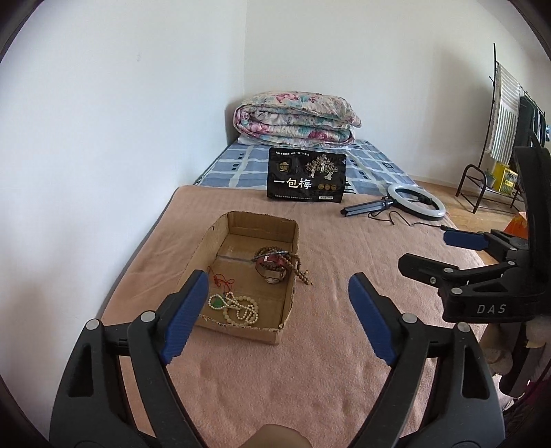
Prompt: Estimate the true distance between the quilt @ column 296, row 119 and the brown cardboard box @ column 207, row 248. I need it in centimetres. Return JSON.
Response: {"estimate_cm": 98.9}

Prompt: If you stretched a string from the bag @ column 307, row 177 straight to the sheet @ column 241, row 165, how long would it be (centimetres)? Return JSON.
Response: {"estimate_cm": 41.3}

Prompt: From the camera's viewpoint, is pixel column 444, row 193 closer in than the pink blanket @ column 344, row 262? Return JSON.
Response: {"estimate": false}

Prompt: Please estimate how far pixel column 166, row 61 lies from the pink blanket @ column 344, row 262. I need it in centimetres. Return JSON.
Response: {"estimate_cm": 72.3}

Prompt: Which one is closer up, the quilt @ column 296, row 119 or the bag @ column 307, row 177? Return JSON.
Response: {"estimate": "bag"}

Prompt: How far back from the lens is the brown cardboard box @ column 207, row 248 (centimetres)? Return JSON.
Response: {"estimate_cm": 39.5}

